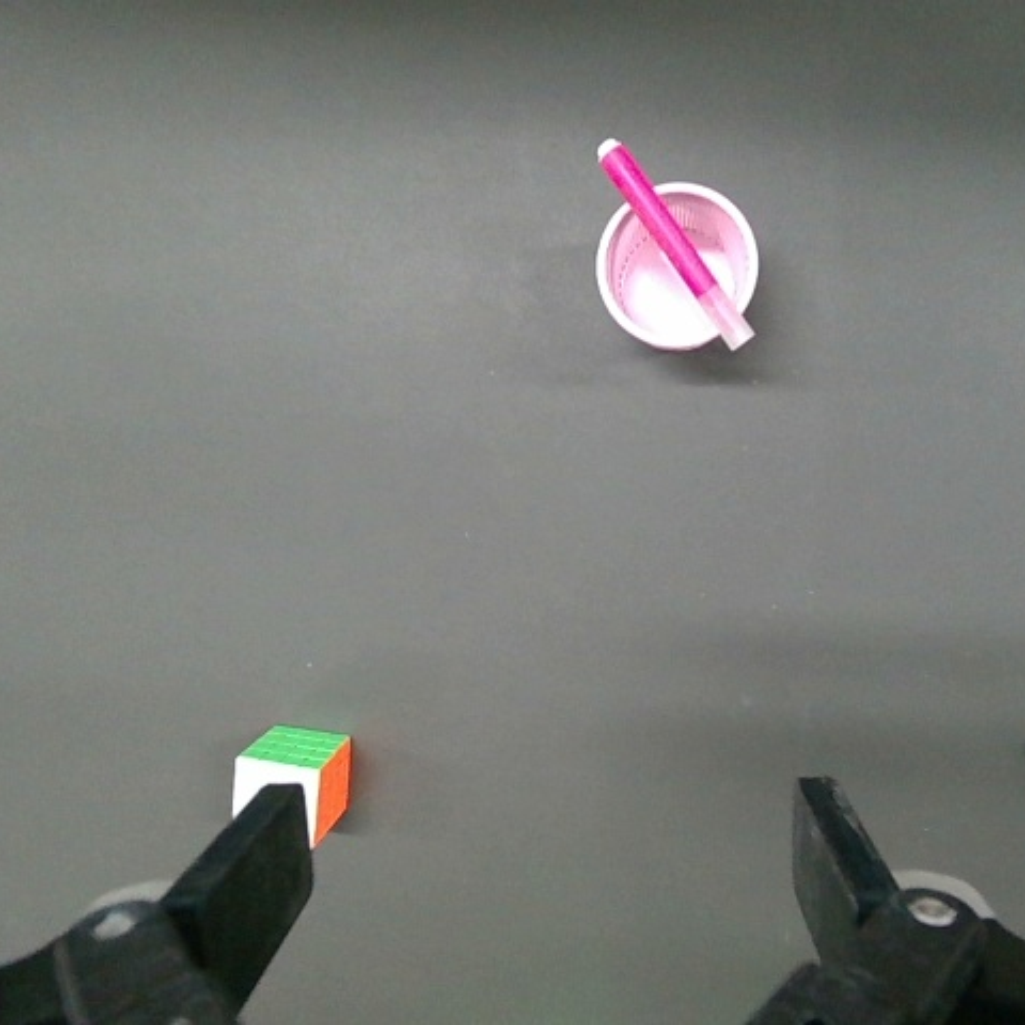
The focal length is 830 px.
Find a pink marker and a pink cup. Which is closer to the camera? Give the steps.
Pink marker: at (626, 171), depth: about 43.3 cm
Pink cup: at (645, 293), depth: about 54.9 cm
Depths: 43.3 < 54.9
Closer to the camera: pink marker
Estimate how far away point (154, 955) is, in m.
0.10
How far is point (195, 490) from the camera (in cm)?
59.9
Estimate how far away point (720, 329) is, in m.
0.46
